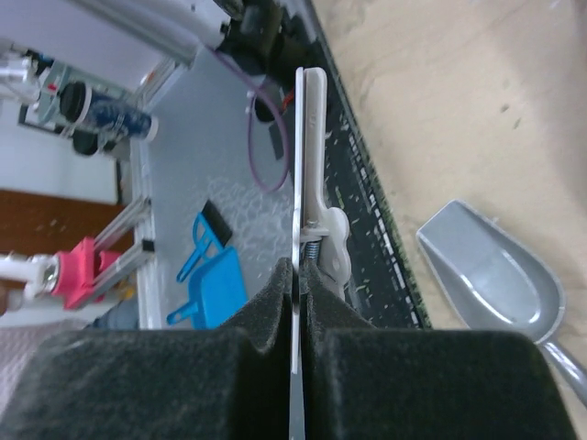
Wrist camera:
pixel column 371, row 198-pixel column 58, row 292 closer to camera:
pixel column 371, row 198
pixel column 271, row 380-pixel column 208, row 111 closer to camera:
pixel column 271, row 380
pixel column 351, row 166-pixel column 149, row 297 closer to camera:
pixel column 351, row 166
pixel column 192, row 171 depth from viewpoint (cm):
71.9
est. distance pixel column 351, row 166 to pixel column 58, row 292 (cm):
85.6
